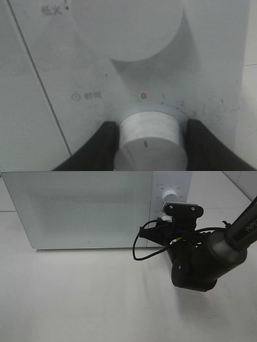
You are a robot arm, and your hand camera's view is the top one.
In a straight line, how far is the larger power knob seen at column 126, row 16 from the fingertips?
around 68 millimeters
